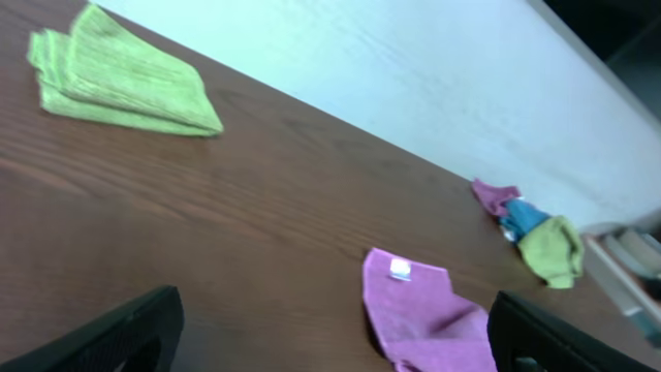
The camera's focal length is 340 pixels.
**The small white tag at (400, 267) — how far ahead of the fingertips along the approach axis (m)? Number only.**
0.240

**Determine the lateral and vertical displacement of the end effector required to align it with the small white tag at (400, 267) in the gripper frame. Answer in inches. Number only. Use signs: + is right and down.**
[+3.1, +7.3]

